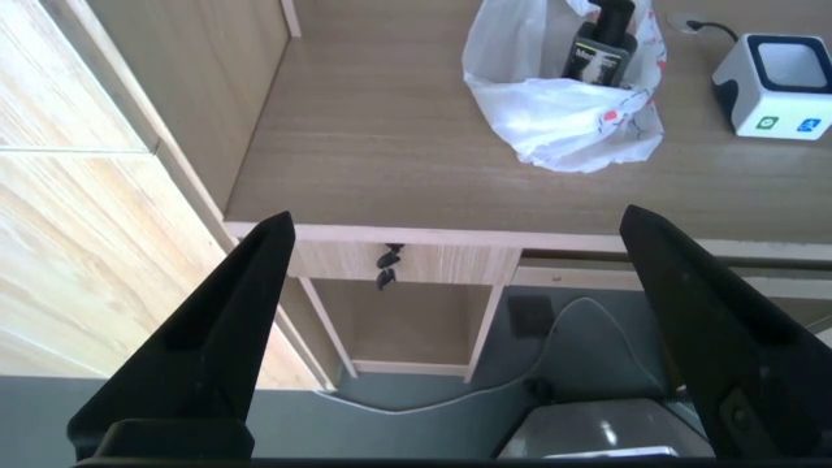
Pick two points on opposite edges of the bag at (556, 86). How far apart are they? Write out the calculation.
Physical size ≈ 20.7 cm
Edge pixels: (469, 86), (657, 86)
Apparent size = 657 - 469 = 188 px
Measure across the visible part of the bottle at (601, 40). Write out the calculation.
Physical size ≈ 6.2 cm
Edge pixels: (577, 31), (633, 52)
Apparent size = sqrt((633 - 577)^2 + (52 - 31)^2) = 60 px
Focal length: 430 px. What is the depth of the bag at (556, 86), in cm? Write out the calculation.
Depth = focal length * physical size / apparent size = 430 * 20.7 / 188 = 47.3 cm
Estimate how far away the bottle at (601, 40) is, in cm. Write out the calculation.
Depth = focal length * physical size / apparent size = 430 * 6.2 / 60 = 44.4 cm
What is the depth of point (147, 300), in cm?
58.7
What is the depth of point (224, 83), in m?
0.433
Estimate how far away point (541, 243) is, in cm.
44.7
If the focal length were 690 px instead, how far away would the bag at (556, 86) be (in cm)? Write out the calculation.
Depth = focal length * physical size / apparent size = 690 * 20.7 / 188 = 76.0 cm
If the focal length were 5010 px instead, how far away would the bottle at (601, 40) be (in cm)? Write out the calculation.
Depth = focal length * physical size / apparent size = 5010 * 6.2 / 60 = 517.7 cm
